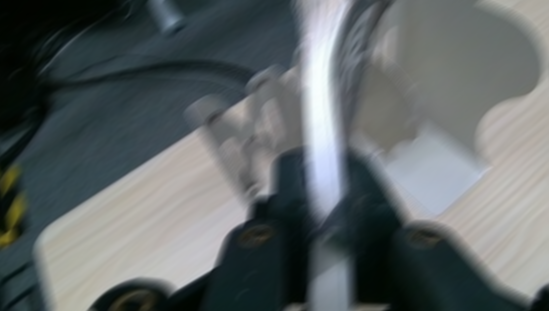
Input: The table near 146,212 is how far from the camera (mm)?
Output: That's 425 millimetres.
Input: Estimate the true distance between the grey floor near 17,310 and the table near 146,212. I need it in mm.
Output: Close to 1011 millimetres.
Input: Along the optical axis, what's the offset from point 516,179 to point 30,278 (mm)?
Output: 802 millimetres behind.
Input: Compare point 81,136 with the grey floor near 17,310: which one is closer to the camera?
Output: That's the grey floor near 17,310.
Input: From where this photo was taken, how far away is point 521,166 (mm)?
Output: That's 358 millimetres.
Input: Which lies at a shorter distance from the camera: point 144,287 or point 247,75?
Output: Point 144,287 is nearer the lens.
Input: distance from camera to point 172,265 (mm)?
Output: It's about 382 millimetres away.
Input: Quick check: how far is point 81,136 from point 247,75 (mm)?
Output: Around 702 millimetres.
